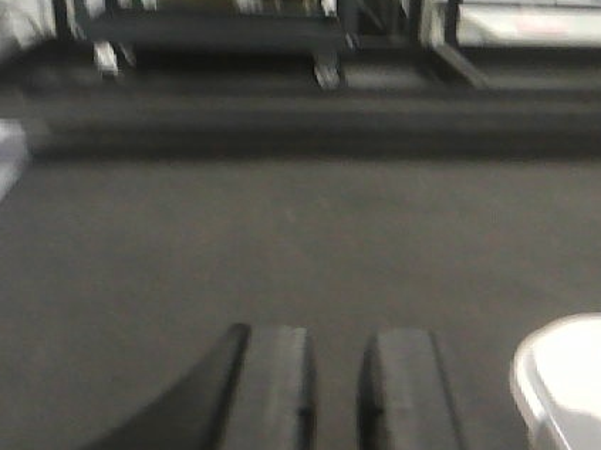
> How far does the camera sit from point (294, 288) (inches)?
approximately 28.9 inches
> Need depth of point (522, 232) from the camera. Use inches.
approximately 34.3 inches
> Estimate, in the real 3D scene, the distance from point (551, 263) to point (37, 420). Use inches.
approximately 21.9 inches
